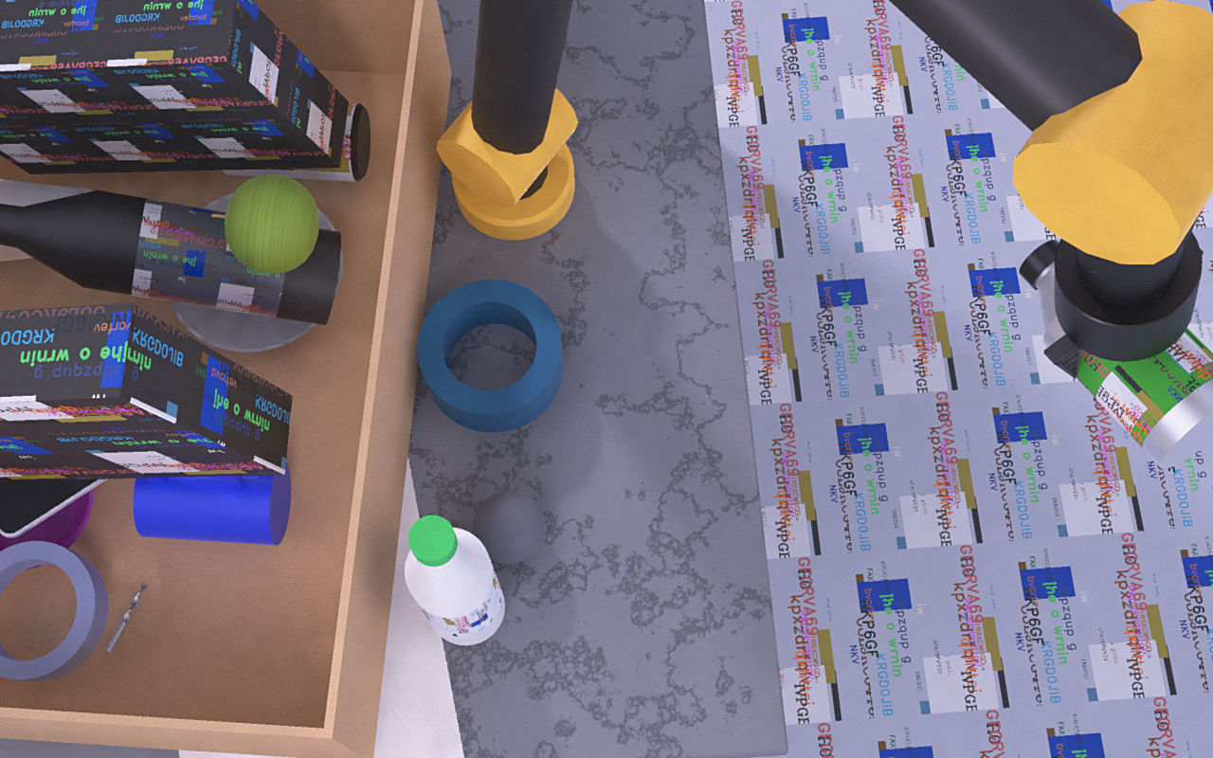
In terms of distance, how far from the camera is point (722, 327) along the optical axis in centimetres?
124.9

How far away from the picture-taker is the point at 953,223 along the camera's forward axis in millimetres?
2138

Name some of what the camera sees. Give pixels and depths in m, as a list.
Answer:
- ball (509, 526): 1.136 m

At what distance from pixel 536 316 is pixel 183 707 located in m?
0.408

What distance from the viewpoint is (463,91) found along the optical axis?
1.327 meters

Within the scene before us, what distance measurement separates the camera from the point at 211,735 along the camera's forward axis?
1.006 m

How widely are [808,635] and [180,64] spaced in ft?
3.943

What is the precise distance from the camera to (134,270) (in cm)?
112.5

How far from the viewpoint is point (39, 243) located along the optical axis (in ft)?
3.662

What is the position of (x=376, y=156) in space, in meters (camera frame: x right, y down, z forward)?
(-0.200, -0.194, 1.300)

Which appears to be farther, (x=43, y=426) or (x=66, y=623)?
(x=66, y=623)

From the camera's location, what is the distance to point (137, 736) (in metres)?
1.049

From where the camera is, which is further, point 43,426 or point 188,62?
point 188,62

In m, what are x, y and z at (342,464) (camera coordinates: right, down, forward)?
(-0.213, 0.069, 1.206)

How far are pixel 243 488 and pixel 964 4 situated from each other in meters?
0.694

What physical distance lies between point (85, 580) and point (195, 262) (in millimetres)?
252

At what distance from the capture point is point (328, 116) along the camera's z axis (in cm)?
117.4

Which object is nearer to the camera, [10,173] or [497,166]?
[497,166]
